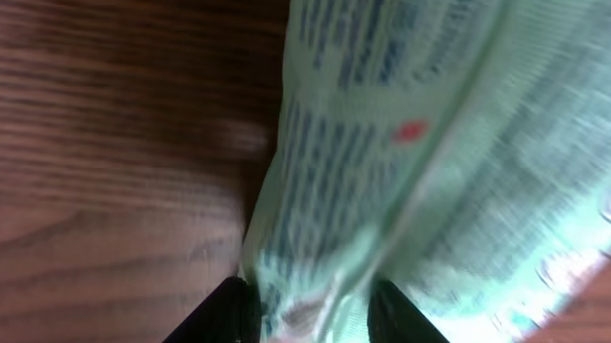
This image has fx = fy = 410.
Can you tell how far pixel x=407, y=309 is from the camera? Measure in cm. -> ~7.7 cm
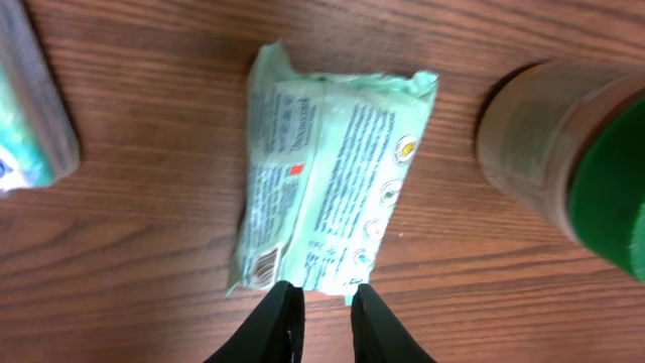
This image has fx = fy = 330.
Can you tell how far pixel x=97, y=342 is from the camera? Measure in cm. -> ~18.7 cm
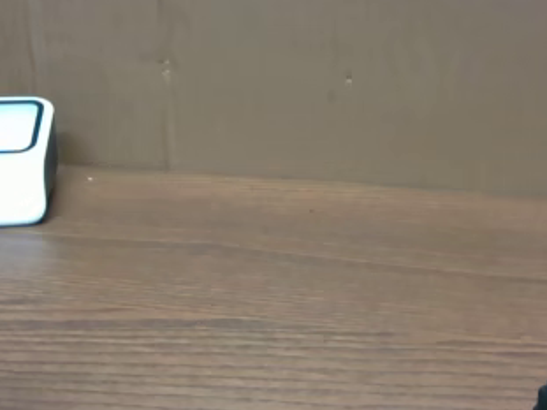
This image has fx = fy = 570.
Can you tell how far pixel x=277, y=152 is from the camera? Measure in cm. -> ~62.6 cm
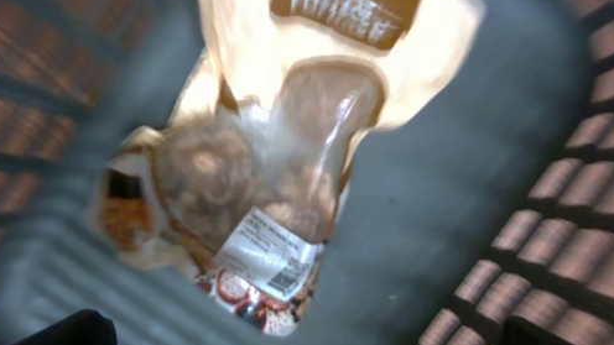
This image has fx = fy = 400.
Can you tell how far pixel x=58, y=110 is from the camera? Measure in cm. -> ~20.1 cm
